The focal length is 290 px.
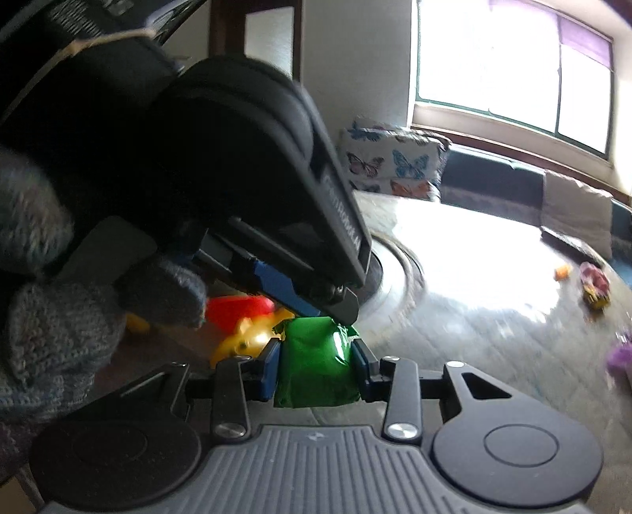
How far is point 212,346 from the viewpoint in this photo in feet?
0.759

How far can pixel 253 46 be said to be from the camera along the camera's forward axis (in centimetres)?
198.5

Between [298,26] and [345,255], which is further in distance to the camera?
[298,26]

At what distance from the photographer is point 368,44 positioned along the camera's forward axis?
1511 millimetres

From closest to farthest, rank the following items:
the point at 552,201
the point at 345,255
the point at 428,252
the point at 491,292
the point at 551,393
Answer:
the point at 345,255
the point at 551,393
the point at 491,292
the point at 428,252
the point at 552,201

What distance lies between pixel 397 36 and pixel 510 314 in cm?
203.8

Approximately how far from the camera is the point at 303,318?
0.482 feet

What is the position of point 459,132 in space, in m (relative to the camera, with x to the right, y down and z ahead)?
(1.210, -1.234, 2.080)

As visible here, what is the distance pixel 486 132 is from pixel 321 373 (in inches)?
105.81

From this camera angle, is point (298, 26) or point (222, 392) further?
point (298, 26)

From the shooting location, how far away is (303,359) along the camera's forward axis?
12.1 cm

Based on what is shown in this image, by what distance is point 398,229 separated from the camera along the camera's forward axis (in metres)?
0.458

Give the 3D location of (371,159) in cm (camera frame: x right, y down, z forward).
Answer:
(30.8, -66.8, 156.2)

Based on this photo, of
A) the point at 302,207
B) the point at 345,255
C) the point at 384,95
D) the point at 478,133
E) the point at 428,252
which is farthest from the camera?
the point at 478,133

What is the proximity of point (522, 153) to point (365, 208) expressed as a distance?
6.786 feet

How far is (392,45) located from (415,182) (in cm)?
102.8

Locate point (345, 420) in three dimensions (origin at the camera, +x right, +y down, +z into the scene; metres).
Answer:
(0.018, 0.097, 0.180)

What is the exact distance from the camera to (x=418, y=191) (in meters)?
1.513

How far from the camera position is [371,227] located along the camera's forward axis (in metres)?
0.458

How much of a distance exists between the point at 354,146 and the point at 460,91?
1.429m

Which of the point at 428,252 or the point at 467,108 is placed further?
the point at 467,108

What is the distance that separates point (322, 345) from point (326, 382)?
0.64 inches

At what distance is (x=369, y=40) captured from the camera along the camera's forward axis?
1.497 meters
